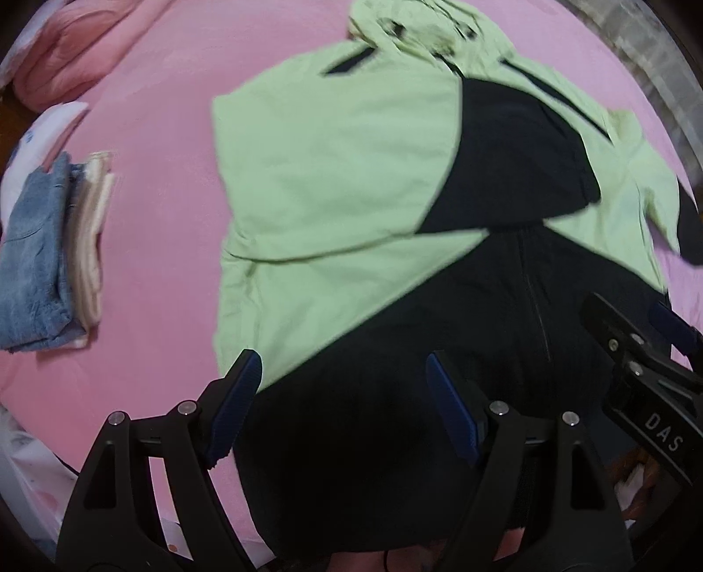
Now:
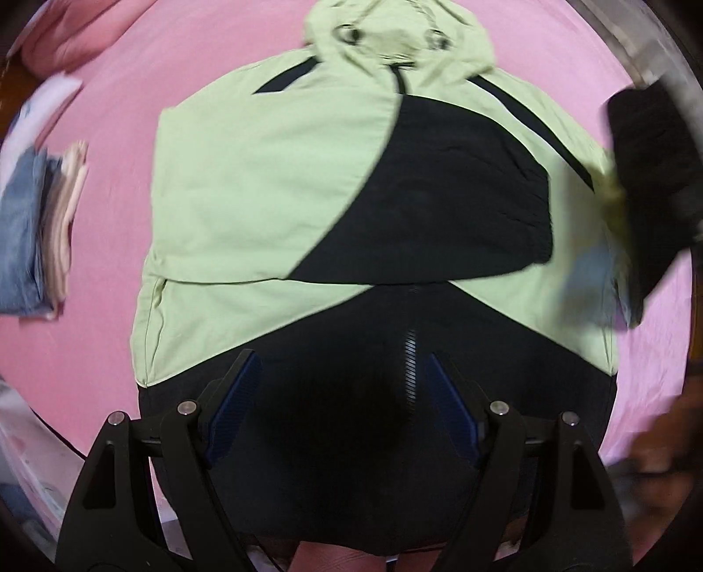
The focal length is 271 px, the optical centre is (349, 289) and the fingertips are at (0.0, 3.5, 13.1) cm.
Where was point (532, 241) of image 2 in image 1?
[585, 185]
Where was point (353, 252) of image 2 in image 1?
[467, 203]
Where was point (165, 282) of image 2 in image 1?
[255, 266]
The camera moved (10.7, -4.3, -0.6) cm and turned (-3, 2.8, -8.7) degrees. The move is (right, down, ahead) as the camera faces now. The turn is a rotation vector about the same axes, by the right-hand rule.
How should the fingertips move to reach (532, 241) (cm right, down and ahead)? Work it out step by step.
In image 1: (585, 185)
Lens distortion: too large to triangulate
Estimated depth ≈ 23.6 cm
Right of the camera ≈ 19.5 cm
Down from the camera ≈ -5.0 cm
Offset = (right, down, depth) − fingertips = (19.5, -5.0, 23.6) − (0.0, 3.5, 13.1) = (19.5, -8.5, 10.5) cm
Would the fingertips close on that exact spot? no
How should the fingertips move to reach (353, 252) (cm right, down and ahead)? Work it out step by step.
In image 1: (467, 203)
Lens distortion: too large to triangulate
Estimated depth ≈ 23.5 cm
Right of the camera = (x − centre x) × depth / focal length = (353 − 349) × 23.5 / 271 = 0.3 cm
Down from the camera = (y − centre y) × depth / focal length = (252 − 289) × 23.5 / 271 = -3.2 cm
Offset = (right, down, depth) − fingertips = (0.3, -3.2, 23.5) − (0.0, 3.5, 13.1) = (0.3, -6.7, 10.4) cm
Would the fingertips close on that exact spot? no
